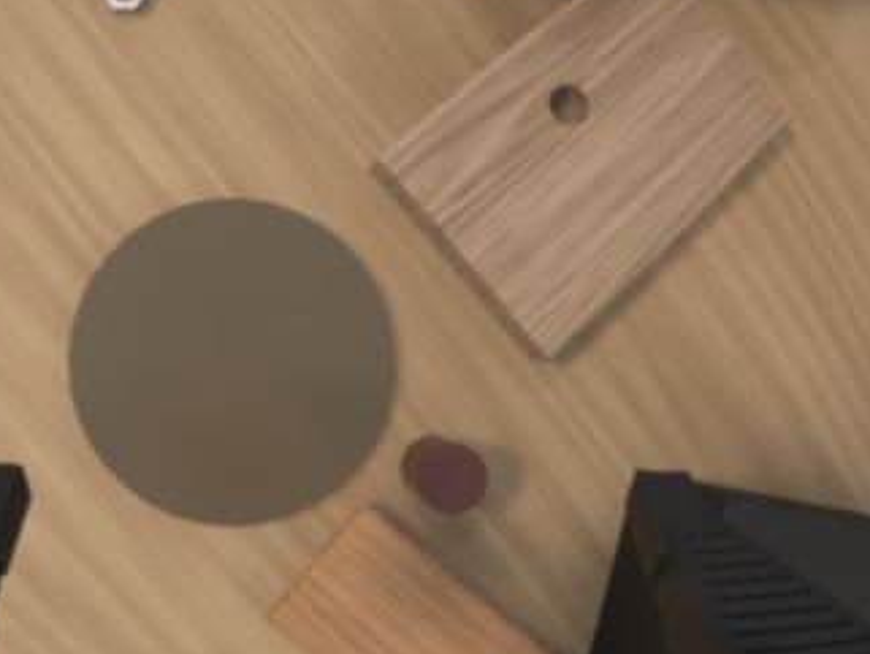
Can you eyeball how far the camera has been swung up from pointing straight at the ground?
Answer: roughly 13 degrees
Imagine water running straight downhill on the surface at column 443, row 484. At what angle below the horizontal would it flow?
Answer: roughly 0 degrees
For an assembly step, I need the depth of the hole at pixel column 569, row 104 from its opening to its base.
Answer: roughly 1.2 centimeters
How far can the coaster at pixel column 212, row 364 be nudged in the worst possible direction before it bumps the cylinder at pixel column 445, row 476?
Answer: roughly 1.1 centimeters
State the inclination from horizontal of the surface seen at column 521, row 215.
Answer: roughly 0 degrees
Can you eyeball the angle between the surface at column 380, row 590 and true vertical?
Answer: roughly 90 degrees
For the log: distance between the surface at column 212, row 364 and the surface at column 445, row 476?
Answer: roughly 8.1 centimeters
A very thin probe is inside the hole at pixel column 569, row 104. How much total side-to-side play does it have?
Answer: roughly 1.4 centimeters
